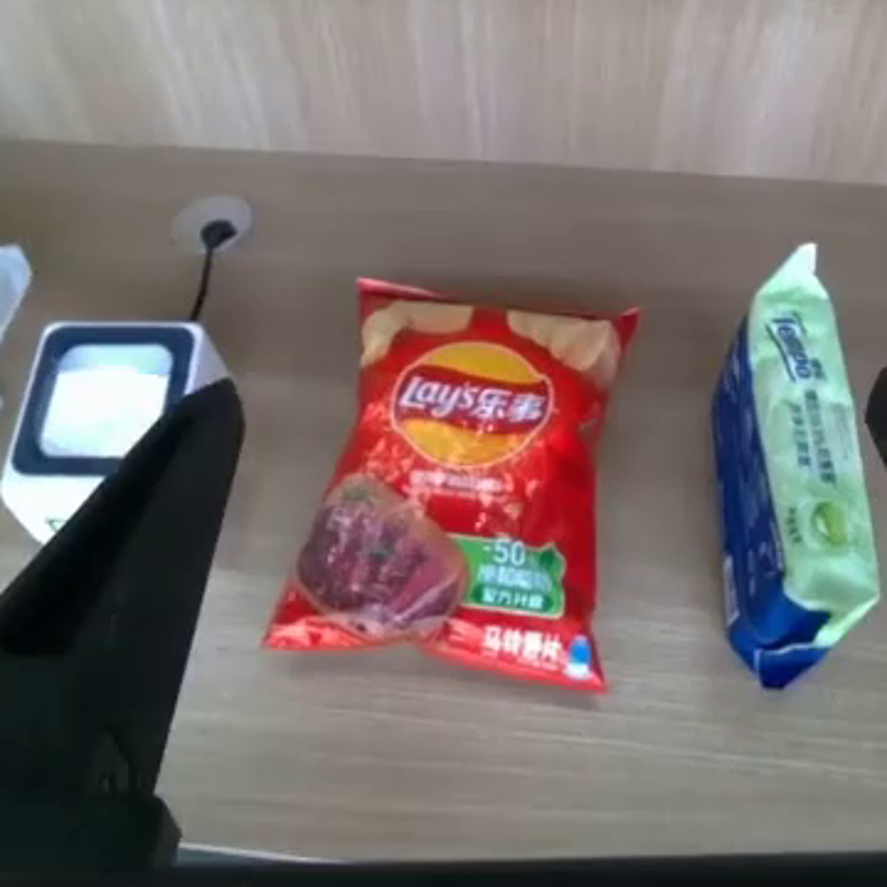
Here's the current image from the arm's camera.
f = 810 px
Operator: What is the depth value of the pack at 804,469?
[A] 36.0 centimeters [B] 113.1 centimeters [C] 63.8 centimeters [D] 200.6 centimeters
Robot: [A]
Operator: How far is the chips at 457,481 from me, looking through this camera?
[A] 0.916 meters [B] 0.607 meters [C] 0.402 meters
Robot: [C]
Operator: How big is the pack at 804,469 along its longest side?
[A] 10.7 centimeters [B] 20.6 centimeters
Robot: [B]
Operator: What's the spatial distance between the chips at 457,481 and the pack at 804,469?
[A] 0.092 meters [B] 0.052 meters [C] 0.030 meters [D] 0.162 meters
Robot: [D]
